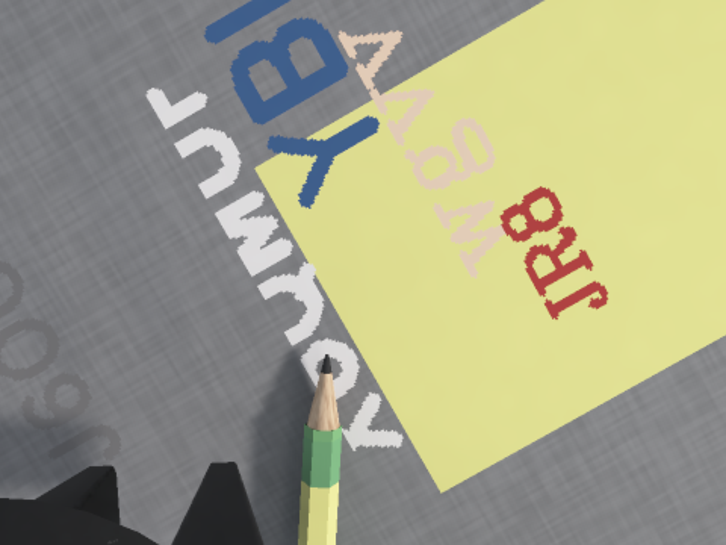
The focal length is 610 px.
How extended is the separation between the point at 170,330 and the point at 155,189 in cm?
3.5

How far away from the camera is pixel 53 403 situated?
0.492 ft

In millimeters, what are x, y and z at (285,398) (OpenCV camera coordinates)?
(-20, 32, 153)

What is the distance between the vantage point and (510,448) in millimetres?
157

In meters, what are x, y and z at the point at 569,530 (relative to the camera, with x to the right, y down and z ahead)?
(0.054, 0.067, 0.160)

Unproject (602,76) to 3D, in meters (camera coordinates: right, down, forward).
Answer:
(0.059, -0.048, 0.151)

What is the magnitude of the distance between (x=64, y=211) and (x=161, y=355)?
4.3 cm

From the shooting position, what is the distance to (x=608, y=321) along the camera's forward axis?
156 millimetres

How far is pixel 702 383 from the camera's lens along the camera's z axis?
159 millimetres

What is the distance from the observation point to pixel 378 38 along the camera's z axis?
0.484 ft

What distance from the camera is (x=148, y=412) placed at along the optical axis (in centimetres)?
15.1

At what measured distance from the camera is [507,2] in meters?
0.148

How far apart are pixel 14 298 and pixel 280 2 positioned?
9.8 centimetres

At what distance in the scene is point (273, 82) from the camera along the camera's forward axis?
0.147m

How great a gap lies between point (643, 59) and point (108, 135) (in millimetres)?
132

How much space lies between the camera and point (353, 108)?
0.148m

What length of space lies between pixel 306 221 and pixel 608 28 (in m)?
0.088
